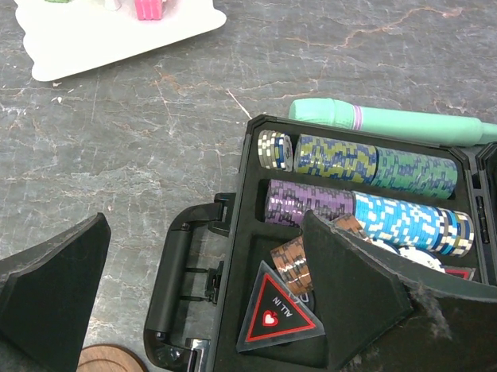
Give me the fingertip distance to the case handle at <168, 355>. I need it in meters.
About 0.169 meters.
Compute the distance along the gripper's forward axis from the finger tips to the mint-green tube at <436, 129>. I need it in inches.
7.4 inches ahead.
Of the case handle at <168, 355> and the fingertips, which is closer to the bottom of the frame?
The case handle at <168, 355> is closer to the bottom edge than the fingertips.
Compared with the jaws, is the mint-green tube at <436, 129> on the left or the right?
Right!
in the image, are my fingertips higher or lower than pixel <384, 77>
The fingertips are lower in the image.
